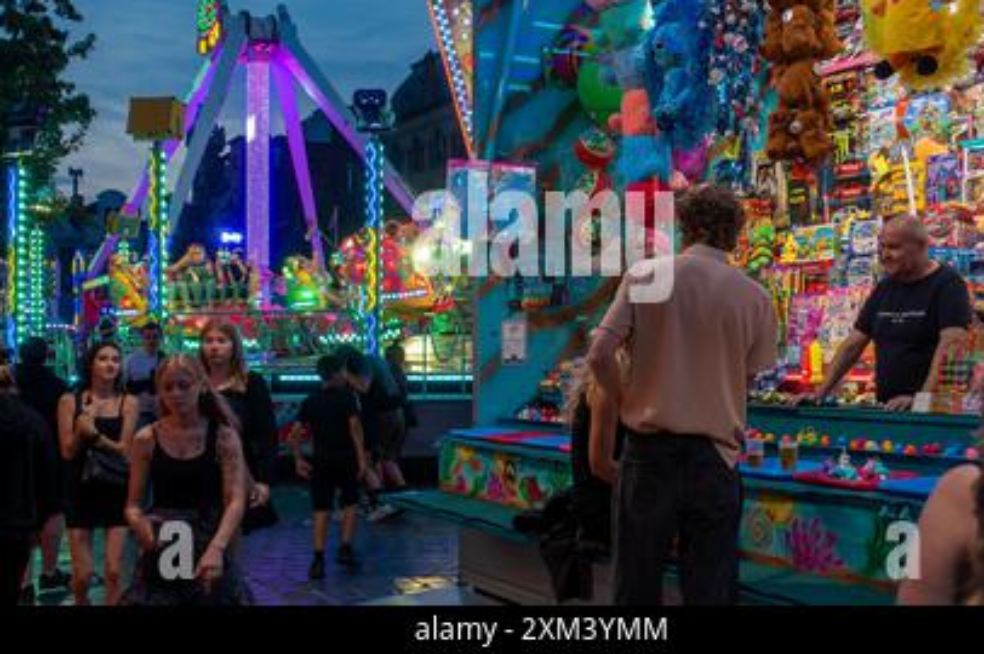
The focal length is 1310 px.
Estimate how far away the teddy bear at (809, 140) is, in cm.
604.7
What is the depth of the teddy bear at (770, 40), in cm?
616.4
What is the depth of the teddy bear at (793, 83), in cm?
603.5
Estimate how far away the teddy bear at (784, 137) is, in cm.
612.9
